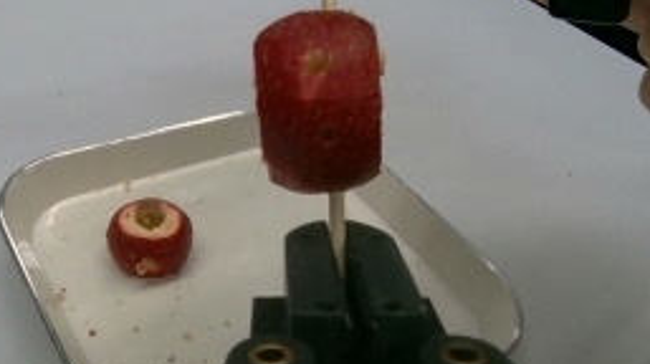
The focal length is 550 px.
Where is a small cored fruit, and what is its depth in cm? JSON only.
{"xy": [150, 231], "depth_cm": 18.6}
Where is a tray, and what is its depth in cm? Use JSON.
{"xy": [145, 332], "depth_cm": 17.9}
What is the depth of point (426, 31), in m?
0.40
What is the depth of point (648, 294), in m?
0.24
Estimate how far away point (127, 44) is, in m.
0.31
